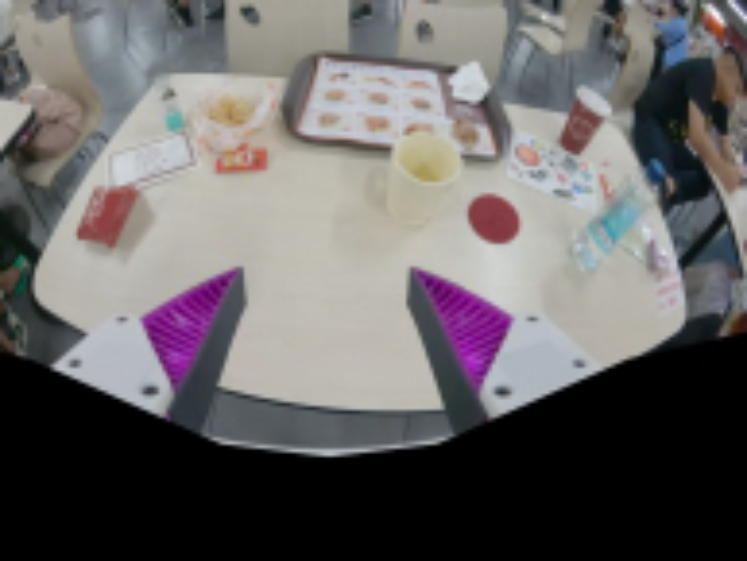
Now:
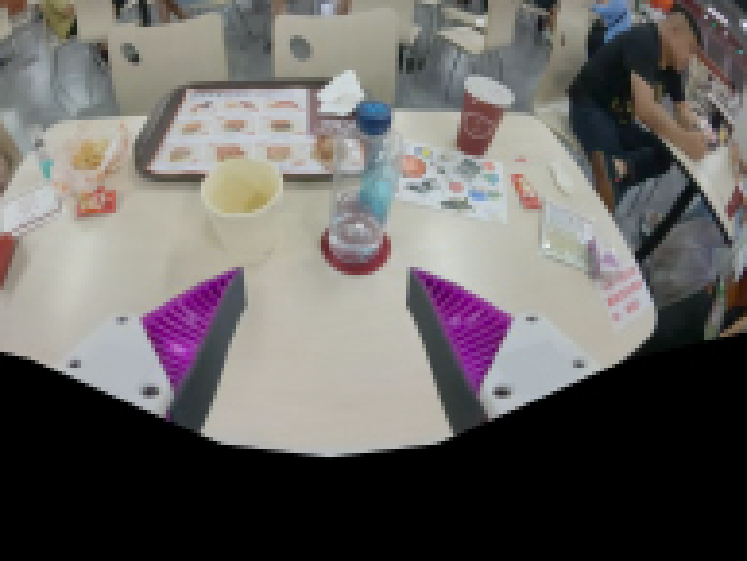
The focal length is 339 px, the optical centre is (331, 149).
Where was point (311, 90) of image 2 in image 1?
[440, 75]
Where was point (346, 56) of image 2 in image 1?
[464, 46]
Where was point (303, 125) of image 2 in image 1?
[441, 107]
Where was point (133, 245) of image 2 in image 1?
[293, 204]
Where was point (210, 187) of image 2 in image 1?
[401, 155]
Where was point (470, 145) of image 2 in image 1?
[570, 144]
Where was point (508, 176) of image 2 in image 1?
[597, 175]
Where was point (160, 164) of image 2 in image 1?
[309, 127]
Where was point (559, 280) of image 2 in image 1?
[628, 267]
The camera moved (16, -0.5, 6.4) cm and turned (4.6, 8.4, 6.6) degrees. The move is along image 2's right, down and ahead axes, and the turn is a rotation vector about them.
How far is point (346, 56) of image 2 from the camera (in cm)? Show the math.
In image 1: (464, 46)
Lens distortion: too large to triangulate
Depth ≈ 85.0 cm
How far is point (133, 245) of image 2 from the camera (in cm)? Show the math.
In image 1: (293, 204)
Lens distortion: too large to triangulate
Depth ≈ 39.2 cm
